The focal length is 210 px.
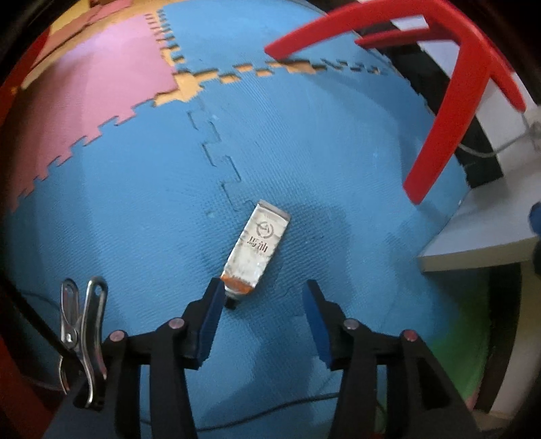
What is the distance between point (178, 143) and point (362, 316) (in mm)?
305

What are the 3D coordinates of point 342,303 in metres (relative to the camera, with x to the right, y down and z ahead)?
(0.093, 0.083, 0.216)

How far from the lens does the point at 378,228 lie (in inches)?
9.40

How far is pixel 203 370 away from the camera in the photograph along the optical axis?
17.9 centimetres

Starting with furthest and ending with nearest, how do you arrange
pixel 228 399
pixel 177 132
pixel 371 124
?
pixel 371 124
pixel 177 132
pixel 228 399

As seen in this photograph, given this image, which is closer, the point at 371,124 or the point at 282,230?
the point at 282,230

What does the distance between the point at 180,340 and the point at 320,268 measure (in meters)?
0.178

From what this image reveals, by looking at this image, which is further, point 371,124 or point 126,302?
point 371,124

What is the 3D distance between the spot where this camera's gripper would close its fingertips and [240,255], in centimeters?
7.1

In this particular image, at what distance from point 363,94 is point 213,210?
0.340m

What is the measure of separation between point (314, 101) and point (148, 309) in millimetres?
349

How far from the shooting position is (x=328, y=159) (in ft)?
0.798

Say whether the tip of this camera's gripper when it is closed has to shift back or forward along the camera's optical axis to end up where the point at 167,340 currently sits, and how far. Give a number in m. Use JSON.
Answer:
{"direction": "back", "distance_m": 0.065}

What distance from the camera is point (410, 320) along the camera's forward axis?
8.93 inches

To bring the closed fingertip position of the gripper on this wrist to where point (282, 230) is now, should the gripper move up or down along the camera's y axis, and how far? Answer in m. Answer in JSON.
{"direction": "up", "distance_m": 0.036}

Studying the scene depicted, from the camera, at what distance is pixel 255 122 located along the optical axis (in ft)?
0.775

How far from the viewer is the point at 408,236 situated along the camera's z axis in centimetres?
24.7

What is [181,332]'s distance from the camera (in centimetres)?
7.1

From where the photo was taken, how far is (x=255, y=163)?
22.6 centimetres

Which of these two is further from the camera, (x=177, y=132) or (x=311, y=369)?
(x=177, y=132)

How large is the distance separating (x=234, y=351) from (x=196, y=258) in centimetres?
10.5

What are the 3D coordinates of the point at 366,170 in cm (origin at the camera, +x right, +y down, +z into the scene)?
(14.5, -8.4, 25.2)

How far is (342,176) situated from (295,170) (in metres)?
0.063

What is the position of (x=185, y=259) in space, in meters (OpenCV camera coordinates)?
(-0.076, 0.028, 0.198)

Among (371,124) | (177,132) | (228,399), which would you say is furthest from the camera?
(371,124)

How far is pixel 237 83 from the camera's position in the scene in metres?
0.245

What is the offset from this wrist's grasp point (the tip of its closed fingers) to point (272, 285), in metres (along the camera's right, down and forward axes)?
(0.012, 0.021, 0.077)
